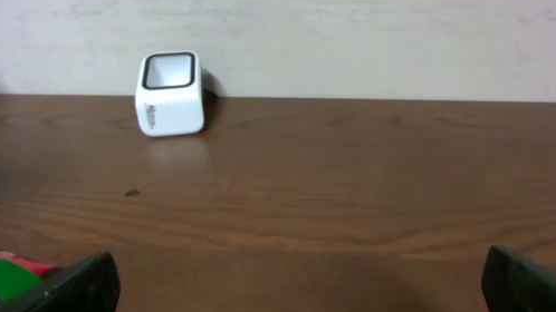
Seen from the camera, pixel x=252, y=189 lies at a depth of 402 mm.
The camera sees pixel x=497, y=192 at a depth of 376 mm.
For pixel x=124, y=105 versus pixel x=320, y=285, the deeper object is pixel x=124, y=105.
The distance of pixel x=124, y=105 from pixel x=320, y=285 is about 479 mm.
Pixel x=164, y=57 and pixel x=497, y=192 sit about 475 mm from each other.
